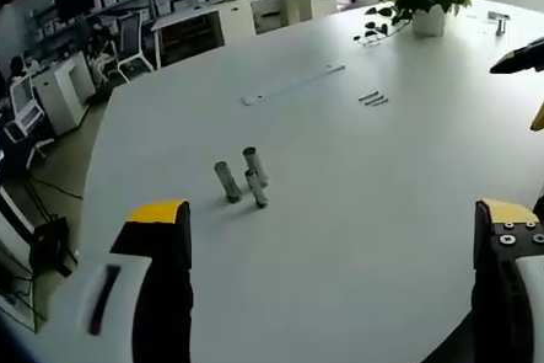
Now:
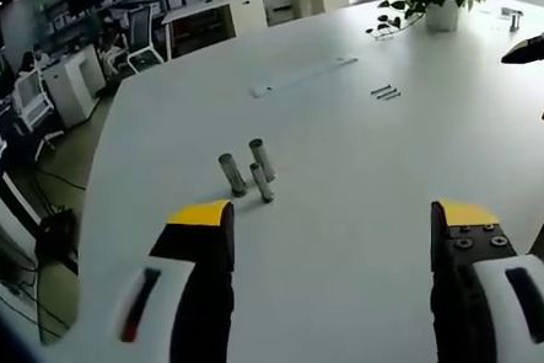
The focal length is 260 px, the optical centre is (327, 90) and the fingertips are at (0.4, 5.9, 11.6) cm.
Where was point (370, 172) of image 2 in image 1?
[360, 177]
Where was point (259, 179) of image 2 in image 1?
[253, 185]
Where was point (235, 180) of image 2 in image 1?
[230, 187]
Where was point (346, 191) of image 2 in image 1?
[338, 195]
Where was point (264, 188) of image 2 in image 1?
[258, 194]
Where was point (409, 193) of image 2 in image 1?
[400, 197]
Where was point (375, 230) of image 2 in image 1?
[367, 232]
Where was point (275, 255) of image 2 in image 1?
[270, 257]
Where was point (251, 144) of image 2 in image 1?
[244, 152]
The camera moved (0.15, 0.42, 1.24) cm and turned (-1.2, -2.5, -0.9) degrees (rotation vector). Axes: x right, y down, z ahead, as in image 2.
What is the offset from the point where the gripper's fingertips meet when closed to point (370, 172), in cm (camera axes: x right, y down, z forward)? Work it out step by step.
In image 1: (360, 177)
Lens distortion: small
With the camera's turn undone = (360, 177) rotated by (1.2, 2.5, 0.9) degrees = (370, 172)
Disparity in x = 370 − 370 = 0 px, too small to triangulate
Estimated depth ≈ 34.8 cm
Right of the camera ≈ 6.0 cm
Down from the camera ≈ 11.5 cm
Offset = (right, down, depth) − fingertips = (6.0, 11.5, 34.8) − (0.4, 5.9, 11.6) = (5.6, 5.6, 23.2) cm
Between the fingers? no
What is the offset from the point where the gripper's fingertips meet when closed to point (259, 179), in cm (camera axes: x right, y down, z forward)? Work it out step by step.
In image 1: (253, 185)
Lens distortion: small
With the camera's turn undone = (253, 185) rotated by (1.2, 2.5, 0.9) degrees = (264, 177)
Disparity in x = 264 − 259 = 5 px, too small to triangulate
Estimated depth ≈ 29.8 cm
Right of the camera ≈ -8.3 cm
Down from the camera ≈ 10.8 cm
Offset = (right, down, depth) − fingertips = (-8.3, 10.8, 29.8) − (0.4, 5.9, 11.6) = (-8.7, 4.9, 18.2) cm
Between the fingers? no
